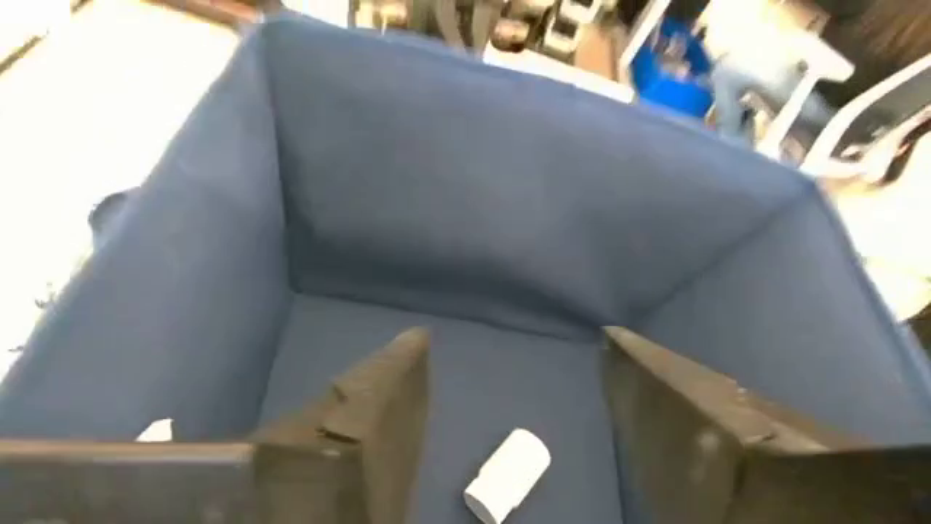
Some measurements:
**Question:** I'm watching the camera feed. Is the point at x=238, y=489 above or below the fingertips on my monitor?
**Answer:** The point at x=238, y=489 appears below the fingertips in the image.

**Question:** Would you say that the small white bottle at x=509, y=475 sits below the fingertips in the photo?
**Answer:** Yes.

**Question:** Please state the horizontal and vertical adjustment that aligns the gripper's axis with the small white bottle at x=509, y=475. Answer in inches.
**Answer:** It's 0.9 inches to the right and 9.4 inches down.

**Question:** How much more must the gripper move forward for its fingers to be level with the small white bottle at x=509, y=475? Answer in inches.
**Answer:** Estimated 8.0 inches.

